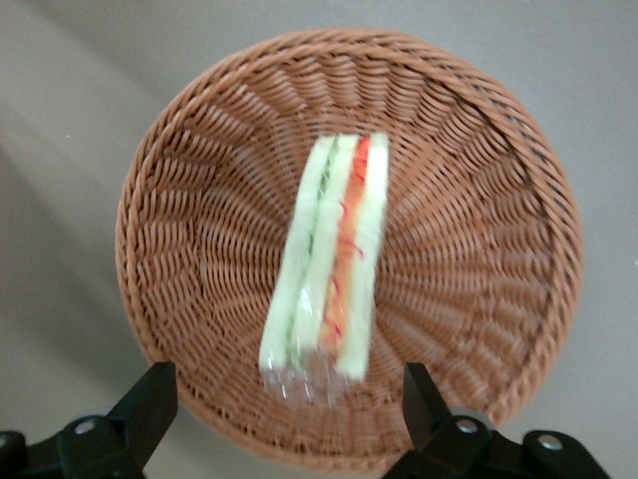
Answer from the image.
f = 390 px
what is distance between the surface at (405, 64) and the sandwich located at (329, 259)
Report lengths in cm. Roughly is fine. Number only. 12
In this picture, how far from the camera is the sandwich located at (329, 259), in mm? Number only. 199
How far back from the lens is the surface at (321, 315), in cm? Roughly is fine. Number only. 19
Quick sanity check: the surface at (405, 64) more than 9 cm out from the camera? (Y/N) Y.
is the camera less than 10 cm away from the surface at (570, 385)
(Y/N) N.
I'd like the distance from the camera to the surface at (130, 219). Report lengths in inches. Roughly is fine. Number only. 10
